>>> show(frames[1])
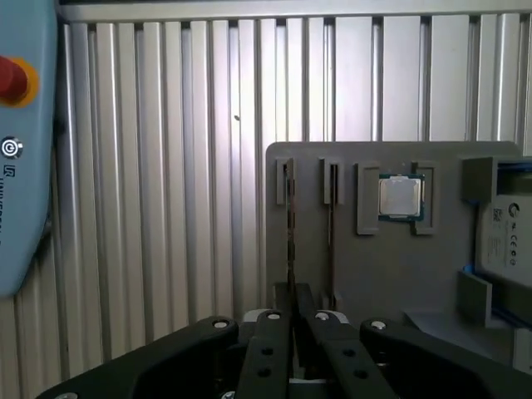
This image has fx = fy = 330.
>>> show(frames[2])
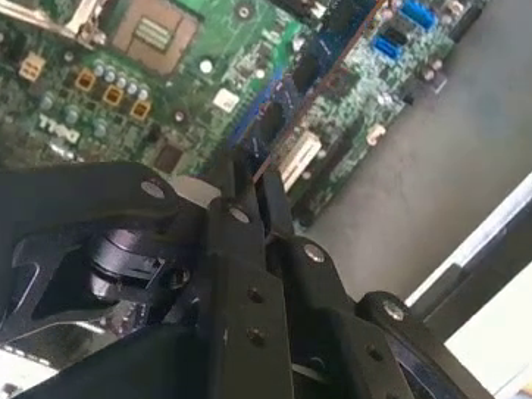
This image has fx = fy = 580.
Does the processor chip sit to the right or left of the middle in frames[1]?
right
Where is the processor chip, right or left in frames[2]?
left
